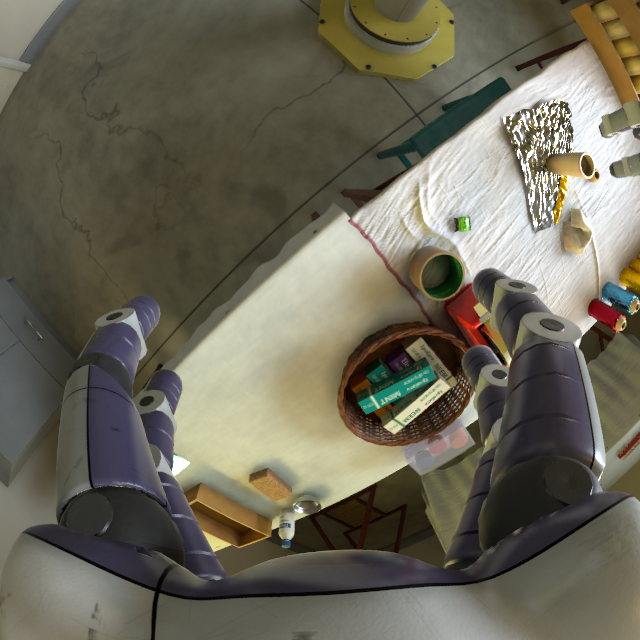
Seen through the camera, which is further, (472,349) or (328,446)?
(328,446)

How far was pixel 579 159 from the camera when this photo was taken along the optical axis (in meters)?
0.35

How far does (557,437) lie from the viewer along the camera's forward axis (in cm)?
5.2

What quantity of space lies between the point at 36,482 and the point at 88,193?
1513mm

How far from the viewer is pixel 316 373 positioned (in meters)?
0.61

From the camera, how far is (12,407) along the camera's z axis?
86.7 centimetres

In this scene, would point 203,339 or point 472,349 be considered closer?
point 472,349

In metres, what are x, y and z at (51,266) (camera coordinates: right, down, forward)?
(-1.423, -0.283, 1.207)

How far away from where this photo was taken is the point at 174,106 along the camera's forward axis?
3.190ft

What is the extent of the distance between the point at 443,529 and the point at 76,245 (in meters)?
2.28

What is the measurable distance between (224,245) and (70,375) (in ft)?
4.01

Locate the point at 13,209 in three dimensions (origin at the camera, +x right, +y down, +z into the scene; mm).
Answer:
(-1697, -612, 1050)

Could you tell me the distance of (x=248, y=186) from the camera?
3.733 ft

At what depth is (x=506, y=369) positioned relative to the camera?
17.7 centimetres

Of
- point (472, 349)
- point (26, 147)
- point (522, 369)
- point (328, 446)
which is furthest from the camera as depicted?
point (26, 147)

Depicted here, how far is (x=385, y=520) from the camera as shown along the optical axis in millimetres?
2128

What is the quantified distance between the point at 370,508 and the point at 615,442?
58.22 inches

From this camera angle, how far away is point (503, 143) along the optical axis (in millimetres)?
432

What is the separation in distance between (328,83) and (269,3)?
48.2 cm

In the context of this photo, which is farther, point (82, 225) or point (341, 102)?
point (82, 225)

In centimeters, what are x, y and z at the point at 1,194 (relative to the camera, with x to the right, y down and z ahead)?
(-181.3, -71.4, 100.0)

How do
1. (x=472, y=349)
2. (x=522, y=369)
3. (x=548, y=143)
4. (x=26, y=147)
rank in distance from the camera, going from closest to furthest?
1. (x=522, y=369)
2. (x=472, y=349)
3. (x=548, y=143)
4. (x=26, y=147)

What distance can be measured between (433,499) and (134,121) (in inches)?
90.23
